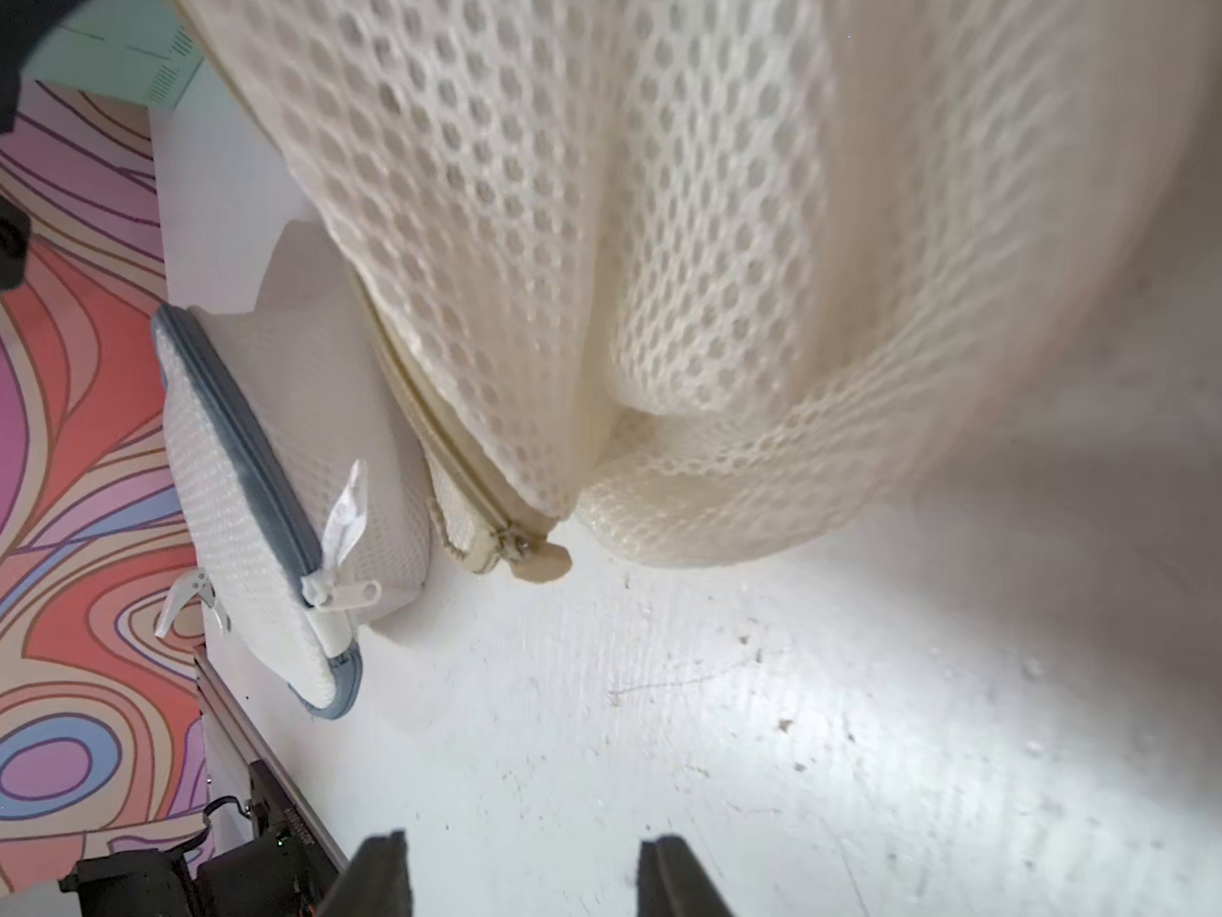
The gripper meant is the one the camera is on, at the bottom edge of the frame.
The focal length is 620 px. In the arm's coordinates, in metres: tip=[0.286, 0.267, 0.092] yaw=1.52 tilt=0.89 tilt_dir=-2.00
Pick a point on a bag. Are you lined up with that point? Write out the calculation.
Bag: at (293, 448)
Spot straight below the gripper: (793, 713)
Gap right in the picture ≈ -0.122 m
Gap up in the picture ≈ 0.054 m
Picture right, in the arm's axes = (cos(yaw), sin(yaw)) = (cos(1.52), sin(1.52)) = (0.051, 0.999)
Picture up, in the arm's axes = (-sin(yaw), cos(yaw)) = (-0.999, 0.051)
Move = gap right × picture right + gap up × picture up = -0.122 × (0.051, 0.999) + 0.054 × (-0.999, 0.051) = (-0.060, -0.119) m
Target = tip + move = (0.286, 0.267) + (-0.060, -0.119) = (0.226, 0.148) m
Length of the move = √((-0.060)² + (-0.119)²) = 0.133 m
Lined up (within 0.02 m)? 0.133 ≥ 0.02, so no
